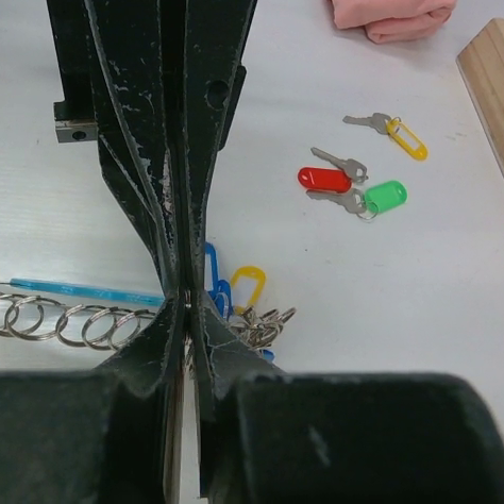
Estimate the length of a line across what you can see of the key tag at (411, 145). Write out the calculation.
True size ≈ 4.8 cm
Opposite edges: (389, 121), (424, 159)
Apparent size = √((424 - 389)² + (159 - 121)²) = 52 px
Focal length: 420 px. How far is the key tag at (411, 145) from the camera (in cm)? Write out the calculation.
Depth = focal length · true size / apparent size = 420 · 4.8 / 52 = 38.8 cm
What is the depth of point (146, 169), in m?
0.140
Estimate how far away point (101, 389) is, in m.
0.040
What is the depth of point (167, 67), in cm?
13.2
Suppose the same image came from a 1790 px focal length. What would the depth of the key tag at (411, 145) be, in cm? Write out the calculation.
Depth = focal length · true size / apparent size = 1790 · 4.8 / 52 = 165.2 cm
